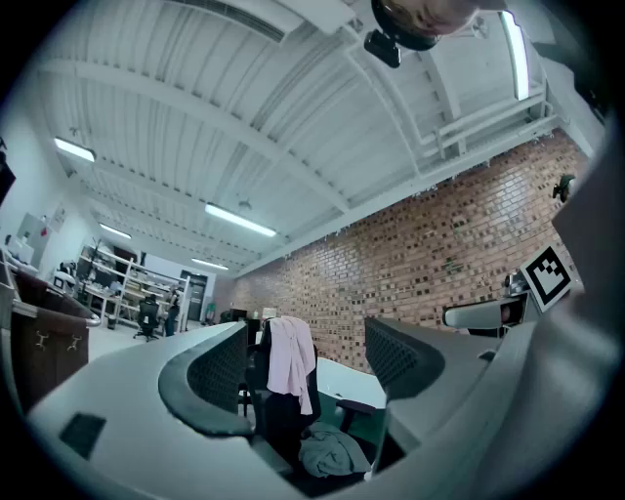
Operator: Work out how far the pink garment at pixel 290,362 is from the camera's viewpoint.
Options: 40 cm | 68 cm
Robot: 68 cm
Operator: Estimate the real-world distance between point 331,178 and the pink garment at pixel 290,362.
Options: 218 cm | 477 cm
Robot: 218 cm
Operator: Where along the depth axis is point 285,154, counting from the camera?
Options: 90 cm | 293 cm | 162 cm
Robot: 162 cm
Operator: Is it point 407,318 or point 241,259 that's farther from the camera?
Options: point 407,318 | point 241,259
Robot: point 241,259
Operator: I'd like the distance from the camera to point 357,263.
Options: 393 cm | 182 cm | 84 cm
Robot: 182 cm
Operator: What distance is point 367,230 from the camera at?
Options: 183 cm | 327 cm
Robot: 183 cm
